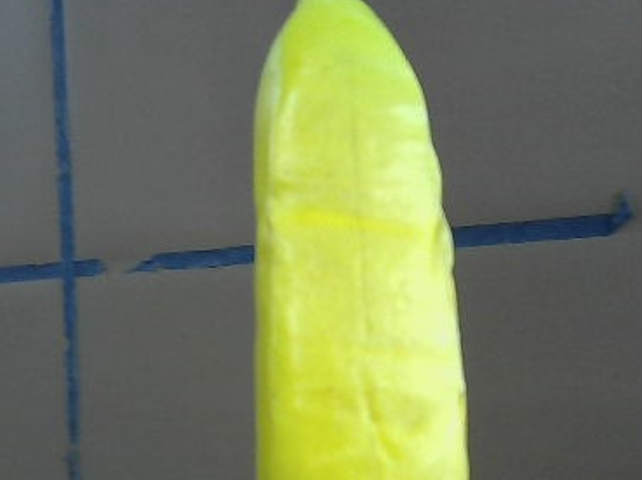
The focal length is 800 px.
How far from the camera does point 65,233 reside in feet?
1.57

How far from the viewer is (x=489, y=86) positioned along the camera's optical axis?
40.2cm

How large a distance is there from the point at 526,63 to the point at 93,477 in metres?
0.33

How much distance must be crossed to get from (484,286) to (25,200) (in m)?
0.28

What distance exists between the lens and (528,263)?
38.7 cm

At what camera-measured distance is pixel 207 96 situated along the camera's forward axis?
45.5 cm

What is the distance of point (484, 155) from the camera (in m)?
0.40

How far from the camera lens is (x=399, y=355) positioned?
124mm

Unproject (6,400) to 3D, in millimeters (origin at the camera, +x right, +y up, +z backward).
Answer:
(-195, -100, -484)

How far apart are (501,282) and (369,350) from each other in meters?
0.28

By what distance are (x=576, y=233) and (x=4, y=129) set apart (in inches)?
13.67

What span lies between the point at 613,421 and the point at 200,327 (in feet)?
0.71

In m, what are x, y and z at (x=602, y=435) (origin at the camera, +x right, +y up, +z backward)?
(0.128, -0.089, -0.368)

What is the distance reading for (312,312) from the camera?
0.410ft

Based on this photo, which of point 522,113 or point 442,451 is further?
point 522,113

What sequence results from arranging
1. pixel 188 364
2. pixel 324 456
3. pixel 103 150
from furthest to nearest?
pixel 103 150 → pixel 188 364 → pixel 324 456

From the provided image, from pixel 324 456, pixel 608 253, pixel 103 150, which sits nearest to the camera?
pixel 324 456

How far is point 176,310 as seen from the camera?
0.45 m

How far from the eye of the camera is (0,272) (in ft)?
1.62

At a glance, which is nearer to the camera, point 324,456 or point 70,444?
point 324,456

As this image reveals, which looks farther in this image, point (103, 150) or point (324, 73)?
point (103, 150)

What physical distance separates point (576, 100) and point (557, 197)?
46 mm

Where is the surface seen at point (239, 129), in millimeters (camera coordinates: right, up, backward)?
(-45, 61, -447)
